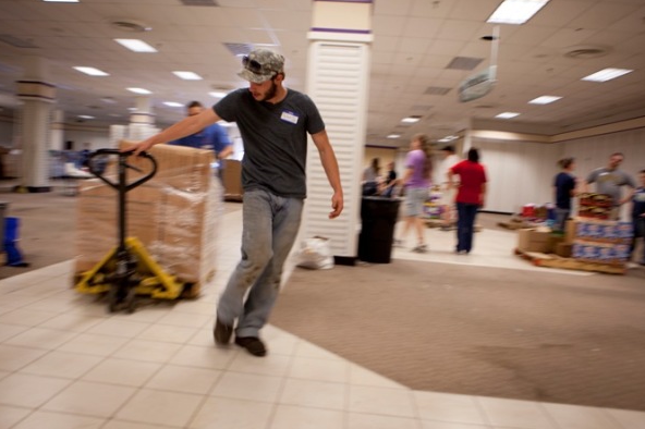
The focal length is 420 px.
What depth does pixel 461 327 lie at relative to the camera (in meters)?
3.10

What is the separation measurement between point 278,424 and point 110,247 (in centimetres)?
214

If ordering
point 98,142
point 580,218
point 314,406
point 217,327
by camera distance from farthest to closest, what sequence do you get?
point 98,142
point 580,218
point 217,327
point 314,406

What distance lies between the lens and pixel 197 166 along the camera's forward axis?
3.13 metres

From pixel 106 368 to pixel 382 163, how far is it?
2952 cm

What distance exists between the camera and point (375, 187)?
7.87 meters

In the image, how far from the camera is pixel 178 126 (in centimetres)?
231

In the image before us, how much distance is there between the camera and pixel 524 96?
38.5 ft

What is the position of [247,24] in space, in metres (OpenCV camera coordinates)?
(-1.35, -3.44, 7.74)

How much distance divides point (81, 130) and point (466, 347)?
105ft

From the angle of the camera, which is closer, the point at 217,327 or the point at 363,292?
the point at 217,327

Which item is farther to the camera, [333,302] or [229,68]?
[229,68]

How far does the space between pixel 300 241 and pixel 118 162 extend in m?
2.78

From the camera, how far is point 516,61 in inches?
336

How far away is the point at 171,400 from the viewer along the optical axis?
6.00 ft

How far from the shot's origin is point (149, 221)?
319cm

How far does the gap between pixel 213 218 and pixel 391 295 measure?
5.65 feet

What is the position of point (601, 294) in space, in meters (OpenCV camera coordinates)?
(3.02, 0.87, 4.48)

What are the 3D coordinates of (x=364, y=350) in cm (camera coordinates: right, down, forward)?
(26, 83, 254)

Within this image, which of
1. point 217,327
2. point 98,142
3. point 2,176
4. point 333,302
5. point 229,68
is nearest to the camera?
point 217,327

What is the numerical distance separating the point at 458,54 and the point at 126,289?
26.0 ft

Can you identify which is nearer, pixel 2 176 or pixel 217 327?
pixel 217 327

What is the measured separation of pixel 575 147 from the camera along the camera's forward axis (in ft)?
51.1
